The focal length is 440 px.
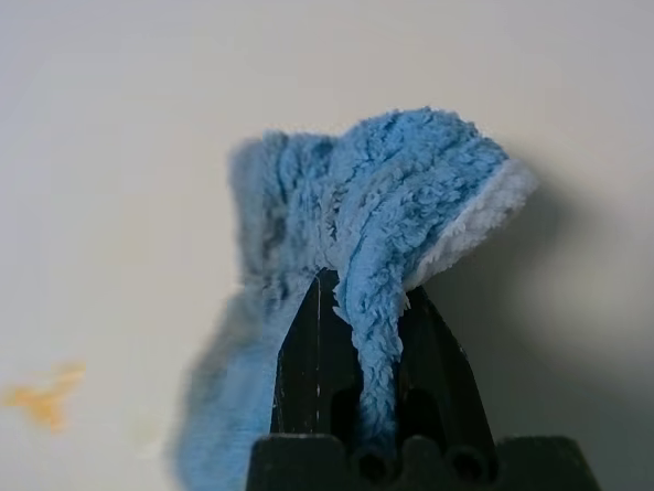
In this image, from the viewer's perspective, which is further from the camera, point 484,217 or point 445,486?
point 484,217

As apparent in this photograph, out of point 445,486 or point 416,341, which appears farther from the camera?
point 416,341

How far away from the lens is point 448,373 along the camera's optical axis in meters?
0.081

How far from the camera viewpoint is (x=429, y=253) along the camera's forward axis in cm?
10.1

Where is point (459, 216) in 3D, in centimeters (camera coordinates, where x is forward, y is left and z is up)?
(10.1, -3.1, 0.7)

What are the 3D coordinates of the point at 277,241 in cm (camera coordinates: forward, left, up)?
(13.2, 1.5, 0.1)

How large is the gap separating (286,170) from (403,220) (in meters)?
0.044

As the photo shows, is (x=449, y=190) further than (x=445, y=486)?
Yes

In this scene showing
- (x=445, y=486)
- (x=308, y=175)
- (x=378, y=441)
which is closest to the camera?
(x=445, y=486)

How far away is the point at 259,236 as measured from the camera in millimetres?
134

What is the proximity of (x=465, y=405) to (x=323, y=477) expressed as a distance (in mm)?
29

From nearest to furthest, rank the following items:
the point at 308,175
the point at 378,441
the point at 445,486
the point at 445,486 → the point at 378,441 → the point at 308,175

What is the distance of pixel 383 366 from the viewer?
8.6cm

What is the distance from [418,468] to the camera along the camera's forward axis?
61mm

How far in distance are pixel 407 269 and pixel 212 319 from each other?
0.105 meters

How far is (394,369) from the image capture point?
86 mm

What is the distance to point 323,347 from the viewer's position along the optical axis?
0.290 feet

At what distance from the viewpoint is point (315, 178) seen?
4.82 inches

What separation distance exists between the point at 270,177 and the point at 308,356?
0.061m

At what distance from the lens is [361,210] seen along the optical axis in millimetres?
103

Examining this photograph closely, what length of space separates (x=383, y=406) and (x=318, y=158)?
0.071 metres

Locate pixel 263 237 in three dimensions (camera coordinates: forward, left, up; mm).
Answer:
(133, 20, 2)

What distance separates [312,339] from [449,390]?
2.9 cm
